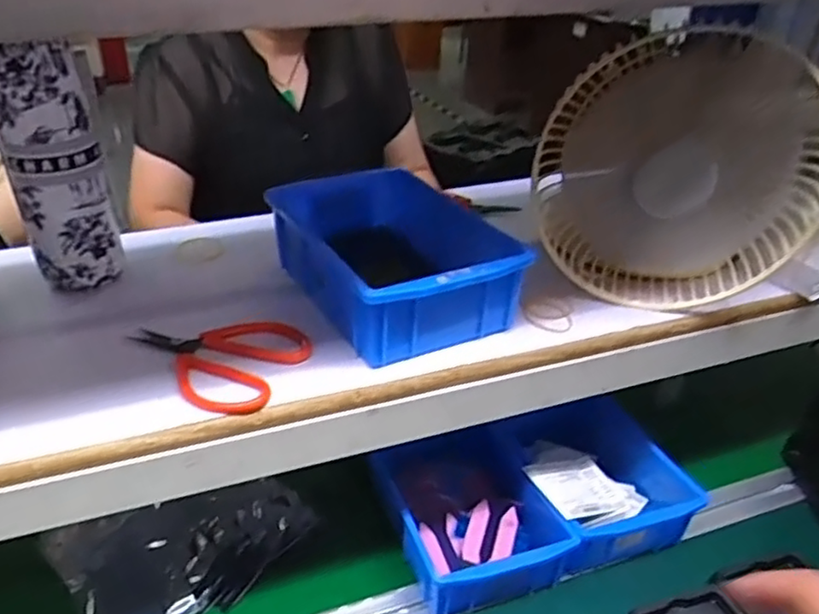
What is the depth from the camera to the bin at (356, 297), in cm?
52.3
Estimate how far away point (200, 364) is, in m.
0.46
